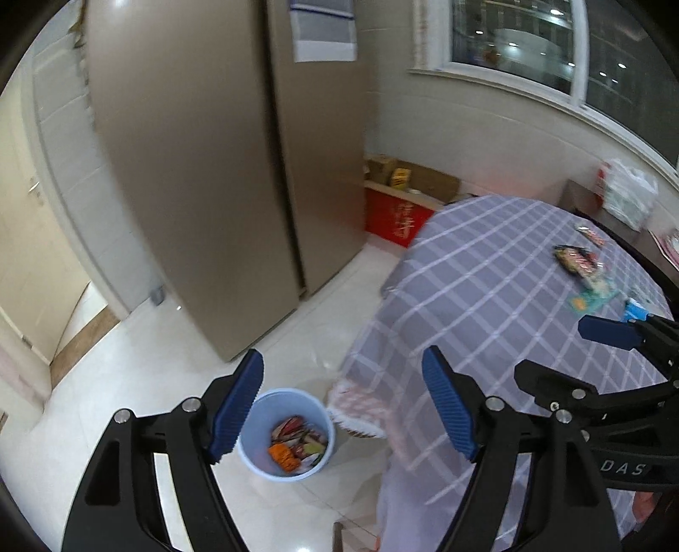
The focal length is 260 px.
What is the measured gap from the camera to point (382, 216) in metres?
1.346

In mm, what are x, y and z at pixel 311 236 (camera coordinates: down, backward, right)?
(-176, -974, -115)

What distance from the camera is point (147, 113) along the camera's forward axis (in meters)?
0.344

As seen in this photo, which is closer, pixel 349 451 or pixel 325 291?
pixel 349 451

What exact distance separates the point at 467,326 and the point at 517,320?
0.058m

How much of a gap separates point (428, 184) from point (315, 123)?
2.564ft

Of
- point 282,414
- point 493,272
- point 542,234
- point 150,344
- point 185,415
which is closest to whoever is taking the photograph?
point 185,415

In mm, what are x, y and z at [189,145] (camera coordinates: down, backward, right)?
(-318, -466, -350)

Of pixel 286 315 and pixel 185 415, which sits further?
pixel 286 315

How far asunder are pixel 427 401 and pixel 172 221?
638 millimetres

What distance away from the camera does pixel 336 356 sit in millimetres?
956

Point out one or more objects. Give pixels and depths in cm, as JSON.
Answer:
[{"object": "blue bin", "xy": [286, 432], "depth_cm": 69.4}]

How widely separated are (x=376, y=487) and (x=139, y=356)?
114.7 cm

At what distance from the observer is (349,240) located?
4.031 feet

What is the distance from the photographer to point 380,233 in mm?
1435

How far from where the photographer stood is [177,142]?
1.441 feet

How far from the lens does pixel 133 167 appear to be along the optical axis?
1.260ft

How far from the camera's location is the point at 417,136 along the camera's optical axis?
1.160 m
